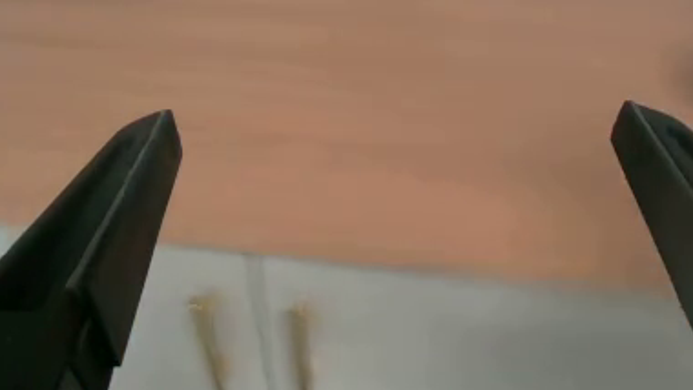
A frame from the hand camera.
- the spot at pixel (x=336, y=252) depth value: 41.7 cm
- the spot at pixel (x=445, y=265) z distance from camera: 40.9 cm
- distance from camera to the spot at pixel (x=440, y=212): 44.0 cm
